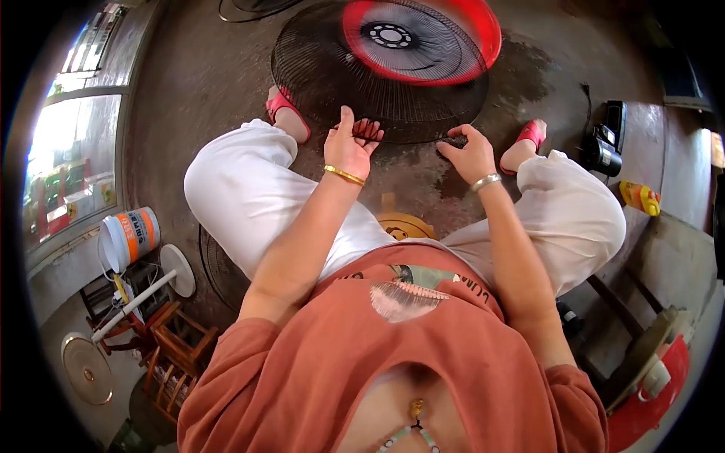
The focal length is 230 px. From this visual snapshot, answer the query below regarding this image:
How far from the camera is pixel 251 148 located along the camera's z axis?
331mm

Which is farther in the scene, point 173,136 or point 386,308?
point 173,136

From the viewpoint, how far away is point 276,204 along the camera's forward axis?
33.6 centimetres

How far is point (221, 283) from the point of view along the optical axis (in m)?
0.90

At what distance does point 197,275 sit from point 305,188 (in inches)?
39.49

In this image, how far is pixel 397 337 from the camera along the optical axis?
20.0 centimetres

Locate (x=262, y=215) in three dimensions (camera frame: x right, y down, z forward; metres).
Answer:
(-0.170, -0.022, 0.312)

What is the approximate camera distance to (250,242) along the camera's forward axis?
31.0 cm

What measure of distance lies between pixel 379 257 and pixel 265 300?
0.599 ft

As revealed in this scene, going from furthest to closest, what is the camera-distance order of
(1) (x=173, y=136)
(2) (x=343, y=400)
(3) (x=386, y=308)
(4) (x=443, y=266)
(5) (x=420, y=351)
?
(1) (x=173, y=136) > (4) (x=443, y=266) > (3) (x=386, y=308) > (5) (x=420, y=351) > (2) (x=343, y=400)

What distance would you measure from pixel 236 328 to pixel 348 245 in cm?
23.8

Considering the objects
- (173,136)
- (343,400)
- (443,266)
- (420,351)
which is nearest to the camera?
(343,400)

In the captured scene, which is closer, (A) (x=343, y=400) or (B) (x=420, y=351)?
(A) (x=343, y=400)

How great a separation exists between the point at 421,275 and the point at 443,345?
11.5 cm

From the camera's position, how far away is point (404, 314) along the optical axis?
232 mm

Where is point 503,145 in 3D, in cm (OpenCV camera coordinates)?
(40.0, -27.0, 63.1)

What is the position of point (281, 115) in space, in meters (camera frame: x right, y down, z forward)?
(-0.281, -0.333, 0.579)

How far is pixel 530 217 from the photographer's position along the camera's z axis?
0.37 m

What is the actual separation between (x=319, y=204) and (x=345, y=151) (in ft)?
0.27

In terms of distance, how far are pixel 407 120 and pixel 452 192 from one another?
271mm

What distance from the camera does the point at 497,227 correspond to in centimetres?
31.9

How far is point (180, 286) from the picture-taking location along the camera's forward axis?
36.11 inches
